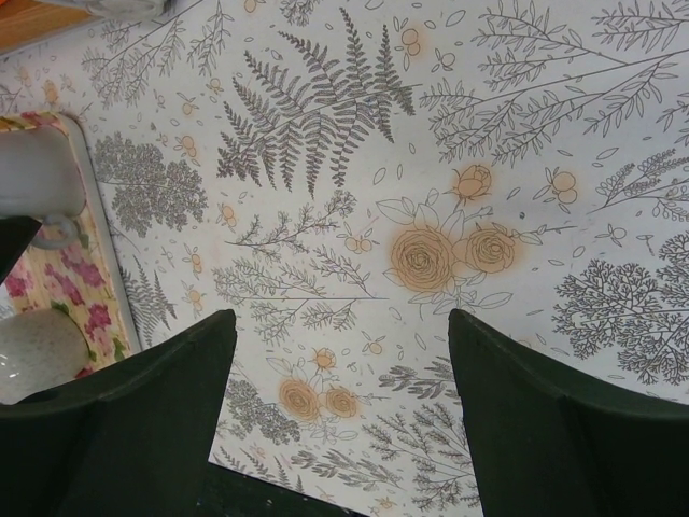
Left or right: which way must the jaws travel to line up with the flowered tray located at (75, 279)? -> The flowered tray located at (75, 279)? left.
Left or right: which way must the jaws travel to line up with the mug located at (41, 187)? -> The mug located at (41, 187)? left.
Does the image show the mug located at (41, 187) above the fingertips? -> Yes.
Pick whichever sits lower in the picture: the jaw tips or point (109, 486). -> In the picture, point (109, 486) appears lower than the jaw tips.
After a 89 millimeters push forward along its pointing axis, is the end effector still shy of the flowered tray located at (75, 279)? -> yes
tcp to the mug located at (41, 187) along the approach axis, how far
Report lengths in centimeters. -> Around 19.1 centimeters forward.
